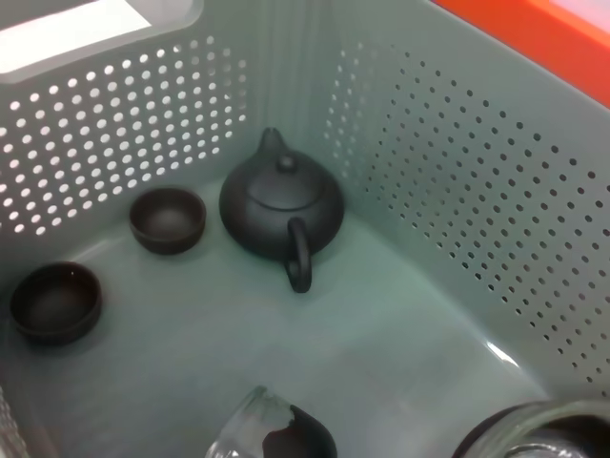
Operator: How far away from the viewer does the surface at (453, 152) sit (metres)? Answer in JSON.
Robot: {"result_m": 0.316}
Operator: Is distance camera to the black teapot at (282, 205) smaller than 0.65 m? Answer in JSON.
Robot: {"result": true}
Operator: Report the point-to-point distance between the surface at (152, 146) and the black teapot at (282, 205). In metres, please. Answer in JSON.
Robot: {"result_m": 0.085}
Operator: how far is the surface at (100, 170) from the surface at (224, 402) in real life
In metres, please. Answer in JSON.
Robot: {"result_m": 0.148}
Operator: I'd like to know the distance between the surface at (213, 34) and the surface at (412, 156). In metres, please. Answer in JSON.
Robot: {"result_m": 0.132}
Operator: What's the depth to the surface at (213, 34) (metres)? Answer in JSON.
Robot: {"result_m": 0.319}
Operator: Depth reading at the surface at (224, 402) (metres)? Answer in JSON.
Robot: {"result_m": 0.318}
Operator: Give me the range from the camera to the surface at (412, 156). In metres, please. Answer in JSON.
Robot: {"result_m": 0.340}
